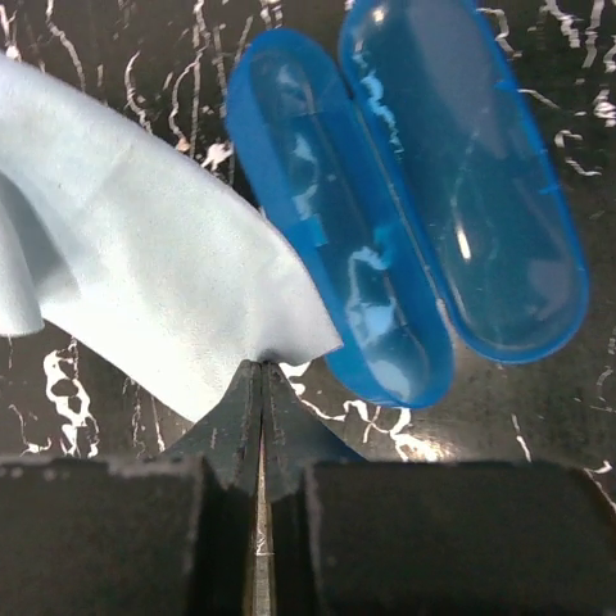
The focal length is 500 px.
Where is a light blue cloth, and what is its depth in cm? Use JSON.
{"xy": [121, 225], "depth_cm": 14.0}
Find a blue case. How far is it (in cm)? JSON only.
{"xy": [402, 207], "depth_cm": 22.6}
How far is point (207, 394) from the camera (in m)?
0.157
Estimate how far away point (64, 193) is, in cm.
13.0
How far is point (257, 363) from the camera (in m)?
0.143
